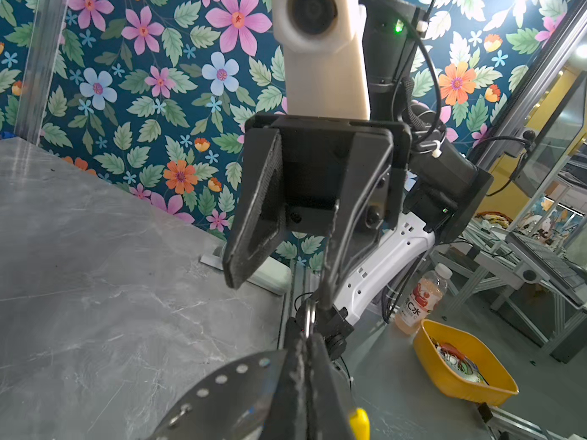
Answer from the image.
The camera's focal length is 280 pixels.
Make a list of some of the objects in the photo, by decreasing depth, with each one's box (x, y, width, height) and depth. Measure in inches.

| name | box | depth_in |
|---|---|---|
| yellow plastic bin | [413, 319, 106, 87] | 27.4 |
| computer keyboard | [511, 232, 74, 57] | 22.1 |

